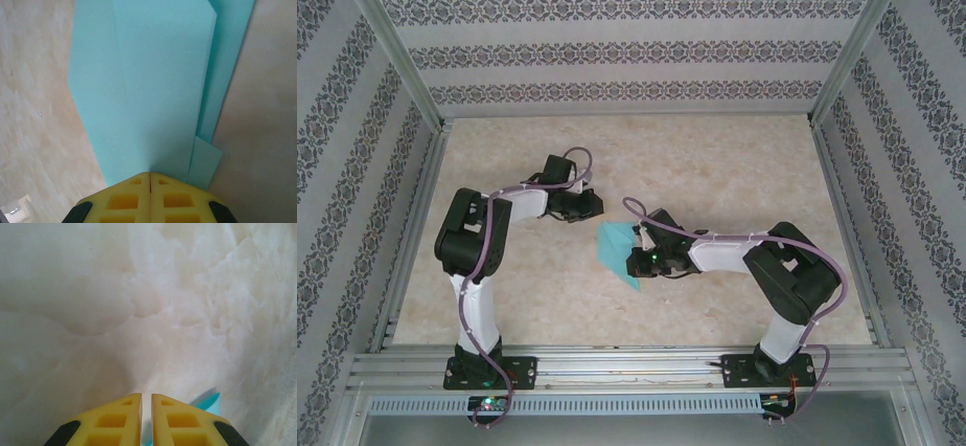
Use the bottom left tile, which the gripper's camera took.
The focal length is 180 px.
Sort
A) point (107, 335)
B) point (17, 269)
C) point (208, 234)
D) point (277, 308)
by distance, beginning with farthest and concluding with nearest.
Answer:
point (277, 308)
point (208, 234)
point (107, 335)
point (17, 269)

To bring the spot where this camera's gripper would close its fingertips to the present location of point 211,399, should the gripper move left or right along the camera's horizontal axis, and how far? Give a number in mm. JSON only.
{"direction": "right", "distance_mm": 54}

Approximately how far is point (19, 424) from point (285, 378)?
0.36 metres

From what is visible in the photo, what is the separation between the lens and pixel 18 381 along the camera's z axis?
0.222 feet

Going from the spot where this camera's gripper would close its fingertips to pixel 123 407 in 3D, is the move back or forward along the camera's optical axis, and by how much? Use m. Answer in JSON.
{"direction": "back", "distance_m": 0.019}

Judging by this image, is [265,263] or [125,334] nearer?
[125,334]

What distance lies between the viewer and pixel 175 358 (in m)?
0.12

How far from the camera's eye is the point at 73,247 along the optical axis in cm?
7.5

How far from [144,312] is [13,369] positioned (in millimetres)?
65

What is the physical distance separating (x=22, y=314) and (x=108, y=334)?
0.04 m

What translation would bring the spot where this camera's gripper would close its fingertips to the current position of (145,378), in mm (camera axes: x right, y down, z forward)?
(-1, -9, 13)

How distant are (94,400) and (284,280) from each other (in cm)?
28.3

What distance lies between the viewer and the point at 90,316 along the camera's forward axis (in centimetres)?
8.3

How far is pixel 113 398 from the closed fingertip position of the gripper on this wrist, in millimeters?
18

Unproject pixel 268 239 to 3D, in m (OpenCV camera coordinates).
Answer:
(0.136, -0.106, 0.199)

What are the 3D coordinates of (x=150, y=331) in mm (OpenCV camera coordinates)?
(3, -3, 106)

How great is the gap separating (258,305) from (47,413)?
215mm

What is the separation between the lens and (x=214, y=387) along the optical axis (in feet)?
0.51

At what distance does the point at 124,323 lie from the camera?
0.09 meters

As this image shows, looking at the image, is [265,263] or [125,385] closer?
[125,385]

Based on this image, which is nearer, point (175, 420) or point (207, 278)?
point (175, 420)

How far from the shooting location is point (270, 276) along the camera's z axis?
0.21 m

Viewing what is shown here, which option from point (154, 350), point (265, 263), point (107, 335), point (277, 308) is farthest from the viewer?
point (277, 308)

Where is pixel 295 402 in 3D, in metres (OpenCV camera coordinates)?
(0.295, 0.130, 0.354)

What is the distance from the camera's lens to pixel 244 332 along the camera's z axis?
183 mm

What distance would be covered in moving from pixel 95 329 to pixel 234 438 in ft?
0.22

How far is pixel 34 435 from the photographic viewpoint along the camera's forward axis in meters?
0.07
